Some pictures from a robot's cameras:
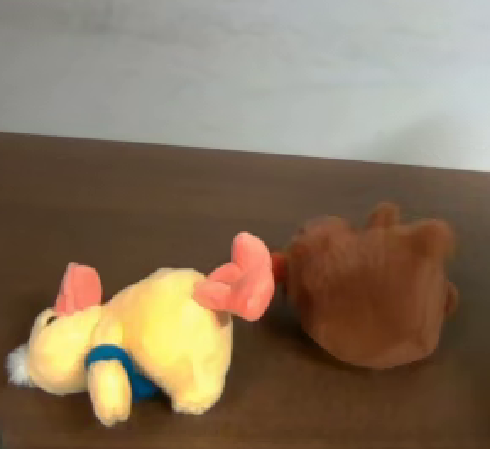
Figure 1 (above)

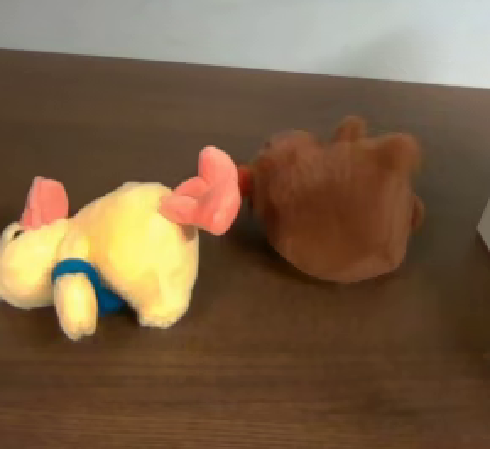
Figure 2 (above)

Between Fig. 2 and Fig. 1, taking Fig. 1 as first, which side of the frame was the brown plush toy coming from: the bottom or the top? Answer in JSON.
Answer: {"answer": "the bottom"}
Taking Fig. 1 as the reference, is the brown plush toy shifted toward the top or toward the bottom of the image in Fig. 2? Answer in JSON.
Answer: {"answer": "toward the top"}
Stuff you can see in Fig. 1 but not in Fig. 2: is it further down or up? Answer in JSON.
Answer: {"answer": "up"}
